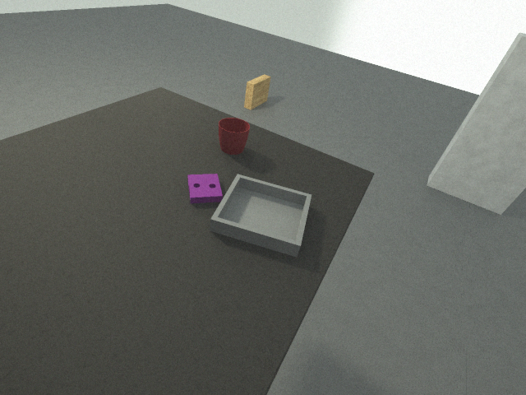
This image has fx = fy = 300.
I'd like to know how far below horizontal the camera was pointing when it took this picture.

40 deg

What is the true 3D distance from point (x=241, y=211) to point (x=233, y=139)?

18 centimetres

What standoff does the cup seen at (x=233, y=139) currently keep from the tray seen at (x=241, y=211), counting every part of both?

10 centimetres

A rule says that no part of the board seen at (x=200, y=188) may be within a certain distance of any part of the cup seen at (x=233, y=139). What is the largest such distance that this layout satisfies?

9 centimetres

